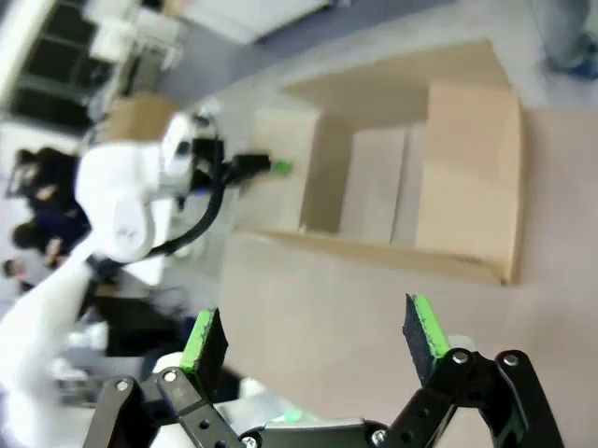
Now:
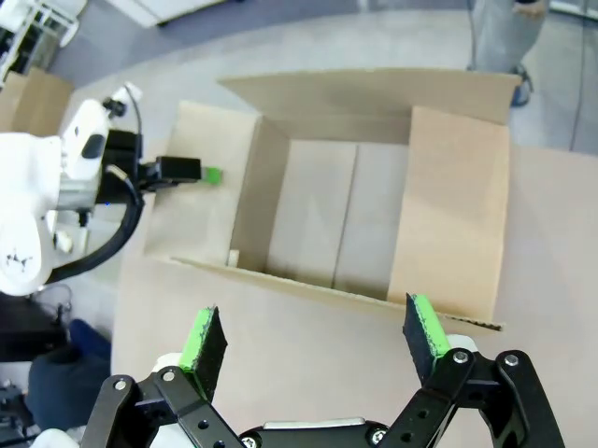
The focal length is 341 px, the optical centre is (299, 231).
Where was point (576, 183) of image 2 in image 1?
out of view
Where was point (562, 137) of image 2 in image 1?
out of view
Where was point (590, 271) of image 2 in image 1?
out of view
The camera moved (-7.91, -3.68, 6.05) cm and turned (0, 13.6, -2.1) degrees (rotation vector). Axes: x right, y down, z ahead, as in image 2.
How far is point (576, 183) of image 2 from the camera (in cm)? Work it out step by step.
In image 1: out of view, so can't triangulate
Estimated depth ≈ 37.4 cm
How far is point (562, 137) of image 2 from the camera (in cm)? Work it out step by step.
In image 1: out of view, so can't triangulate
Estimated depth ≈ 104.4 cm
